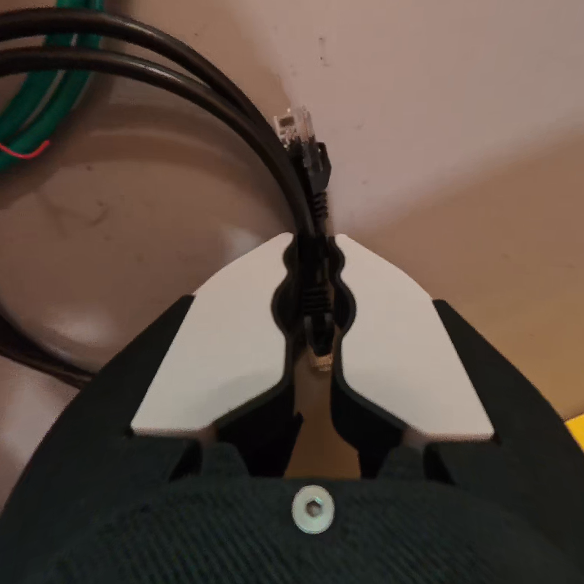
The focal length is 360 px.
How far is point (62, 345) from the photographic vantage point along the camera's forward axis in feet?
0.533

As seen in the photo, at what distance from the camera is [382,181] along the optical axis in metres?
0.138

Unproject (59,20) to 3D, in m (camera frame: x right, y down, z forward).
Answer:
(-0.062, -0.074, 0.095)

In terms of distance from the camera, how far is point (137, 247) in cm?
14.7

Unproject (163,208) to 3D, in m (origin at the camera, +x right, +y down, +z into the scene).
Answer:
(-0.049, -0.034, 0.141)

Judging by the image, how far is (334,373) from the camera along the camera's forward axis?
77mm

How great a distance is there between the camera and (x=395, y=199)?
5.55 inches

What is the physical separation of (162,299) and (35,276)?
48mm

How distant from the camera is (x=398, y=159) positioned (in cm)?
13.5

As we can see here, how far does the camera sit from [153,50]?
10.1 cm

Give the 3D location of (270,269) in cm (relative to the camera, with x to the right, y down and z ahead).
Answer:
(-0.6, -0.8, 10.7)

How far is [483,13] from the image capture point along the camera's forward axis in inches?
4.54

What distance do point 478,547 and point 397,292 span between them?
0.193 ft

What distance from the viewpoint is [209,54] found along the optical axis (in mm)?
120
